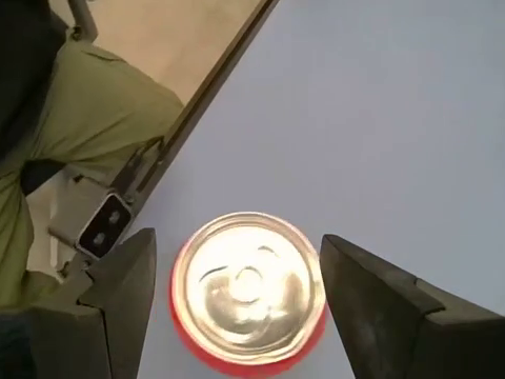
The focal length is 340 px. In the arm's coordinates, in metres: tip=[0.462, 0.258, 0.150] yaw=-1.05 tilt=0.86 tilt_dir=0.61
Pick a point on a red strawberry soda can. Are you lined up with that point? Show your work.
Red strawberry soda can: pixel (248, 290)
Going straight down, the gripper lands at: (245, 266)
Error right in the picture ≈ 0.001 m
Error up in the picture ≈ -0.009 m
Picture right, in the arm's axes = (cos(yaw), sin(yaw)) = (cos(-1.05), sin(-1.05)) = (0.498, -0.867)
Picture up, in the arm's axes = (-sin(yaw), cos(yaw)) = (0.867, 0.498)
Move = error right × picture right + error up × picture up = 0.001 × (0.498, -0.867) + (-0.009) × (0.867, 0.498) = (-0.007, -0.005) m
Target = tip + move = (0.462, 0.258) + (-0.007, -0.005) = (0.455, 0.253) m
Distance to move = √((-0.007)² + (-0.005)²) = 0.009 m
Lined up (within 0.02 m)? 0.009 < 0.02, so yes
